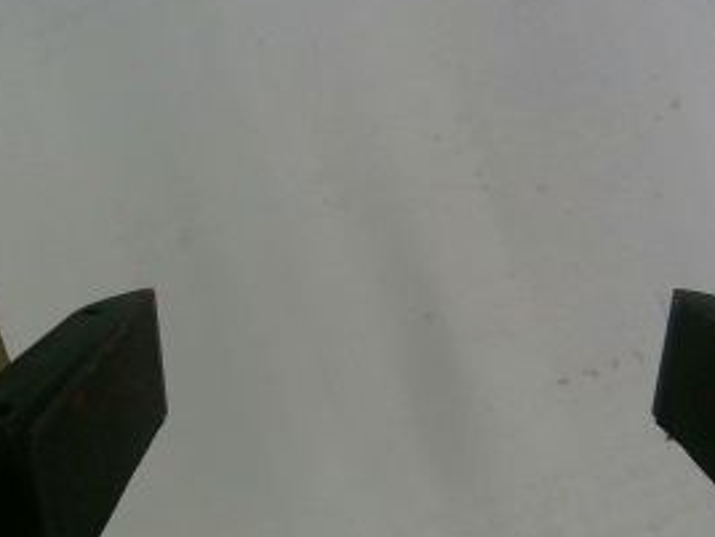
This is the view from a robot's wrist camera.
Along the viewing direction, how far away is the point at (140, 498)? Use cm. Close to 22.9 cm.
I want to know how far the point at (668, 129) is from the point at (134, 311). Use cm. Estimated: 20.2 cm.
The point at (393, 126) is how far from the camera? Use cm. The camera is 21.9 cm from the point at (393, 126).
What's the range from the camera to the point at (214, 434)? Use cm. Roughly 22.6 cm from the viewpoint.
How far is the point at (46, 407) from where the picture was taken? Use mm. Roughly 63 mm from the viewpoint.
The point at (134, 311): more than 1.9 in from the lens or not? Yes
